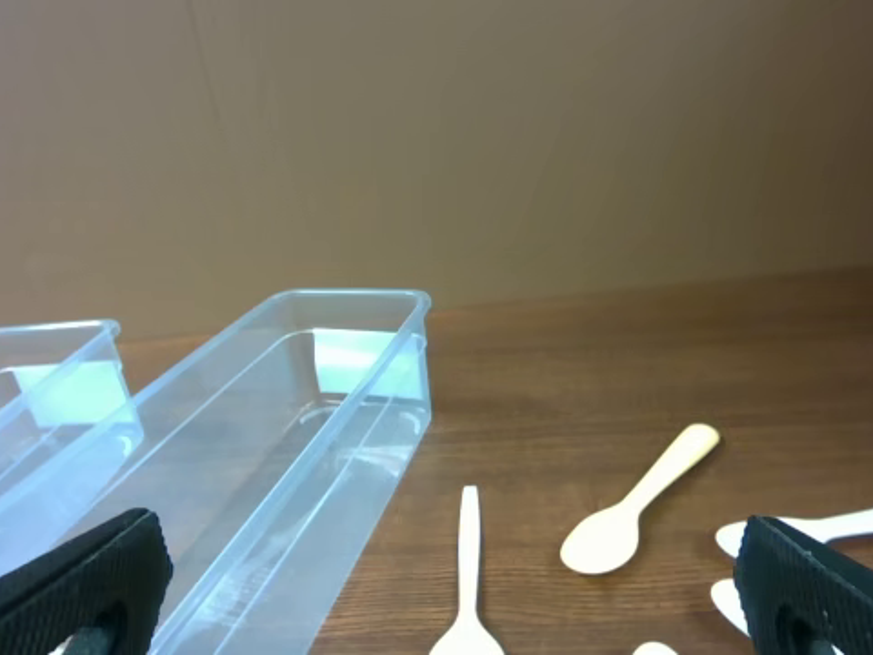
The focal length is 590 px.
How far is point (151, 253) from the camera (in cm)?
59.9
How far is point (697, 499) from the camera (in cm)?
34.3
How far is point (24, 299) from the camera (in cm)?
62.1
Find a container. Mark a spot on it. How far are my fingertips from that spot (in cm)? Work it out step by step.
Where the fingertips would meet: pixel (449, 542), depth ≈ 9.5 cm
Container: pixel (260, 446), depth ≈ 42.5 cm
Ahead = object depth - fingertip depth = 42.5 - 9.5 = 33.0 cm
Right of the fingertips ≈ -13.7 cm
Down from the fingertips ≈ 5.3 cm
Total distance = √(ahead² + right² + down²) = √(33.0² + (-13.7)² + 5.3²) = 36.1 cm
